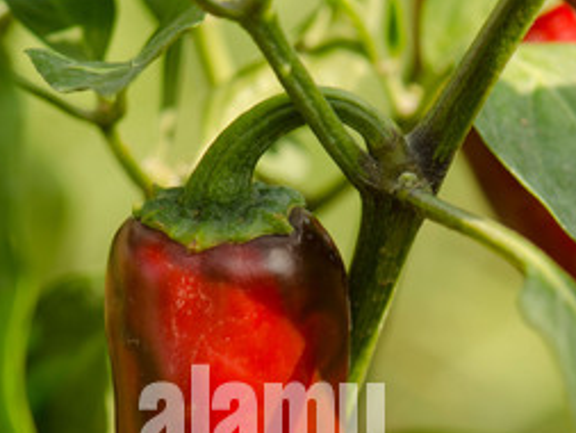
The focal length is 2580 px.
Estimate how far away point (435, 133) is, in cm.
28.3
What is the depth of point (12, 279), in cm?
28.1
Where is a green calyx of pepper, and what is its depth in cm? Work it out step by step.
Pixel: (235, 185)
Opposite edges: (153, 229), (374, 112)
Span in the image = √((374 - 153)² + (229 - 112)²) = 250 px
Real span ≈ 2.8 cm
Distance = focal length · real span / span in the image = 2580 · 2.8 / 250 = 28.9 cm
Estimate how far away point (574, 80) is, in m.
0.30
